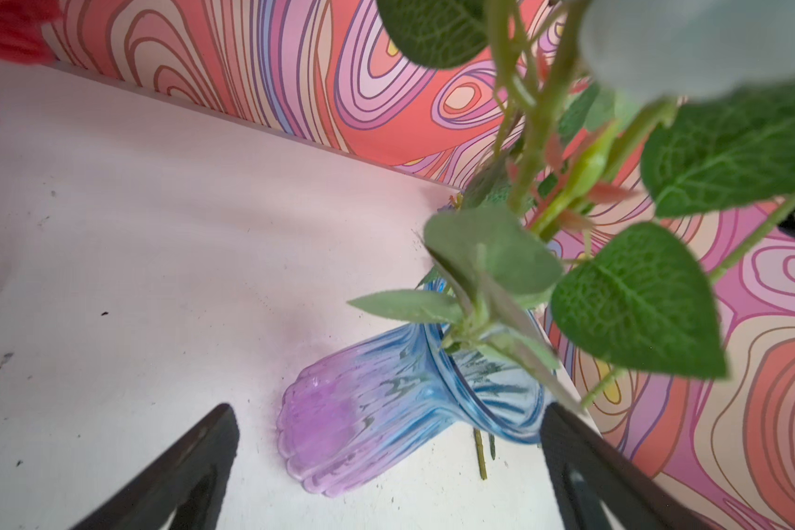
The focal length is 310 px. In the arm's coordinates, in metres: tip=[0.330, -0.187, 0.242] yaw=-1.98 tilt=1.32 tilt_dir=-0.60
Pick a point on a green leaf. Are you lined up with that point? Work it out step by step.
Green leaf: pixel (746, 148)
Spot straight below the gripper: (194, 521)
Gap right in the image ≈ 0.015 m
Gap up in the image ≈ 0.024 m
Image right, in the arm's axes = (cos(yaw), sin(yaw)) = (cos(-1.98), sin(-1.98)) = (-0.398, -0.917)
Image up, in the arm's axes = (-sin(yaw), cos(yaw)) = (0.917, -0.398)
Move = gap right · image right + gap up · image up = 0.015 · (-0.398, -0.917) + 0.024 · (0.917, -0.398) = (0.016, -0.023) m
Goal = tip + move = (0.330, -0.187) + (0.016, -0.023) = (0.346, -0.210) m
Distance to move = √(0.016² + (-0.023)²) = 0.028 m
Lined up (within 0.02 m)? 0.028 ≥ 0.02, so no
